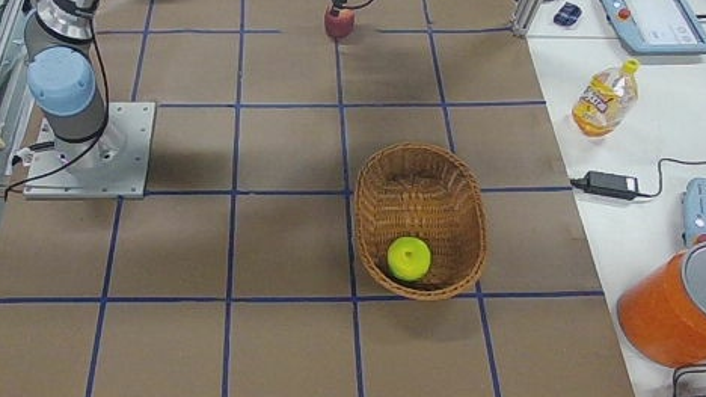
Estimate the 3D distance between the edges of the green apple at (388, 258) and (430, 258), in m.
0.076
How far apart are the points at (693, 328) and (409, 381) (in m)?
0.483
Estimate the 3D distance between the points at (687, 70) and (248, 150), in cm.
117.0
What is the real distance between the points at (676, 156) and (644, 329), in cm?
51.3
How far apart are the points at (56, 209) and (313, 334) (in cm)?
59.2
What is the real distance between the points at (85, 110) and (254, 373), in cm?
58.7
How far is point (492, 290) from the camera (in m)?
1.065
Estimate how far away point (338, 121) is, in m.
1.276
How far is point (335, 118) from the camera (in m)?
1.279
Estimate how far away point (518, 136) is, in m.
1.249
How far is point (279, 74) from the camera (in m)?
1.345
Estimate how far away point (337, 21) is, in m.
1.370
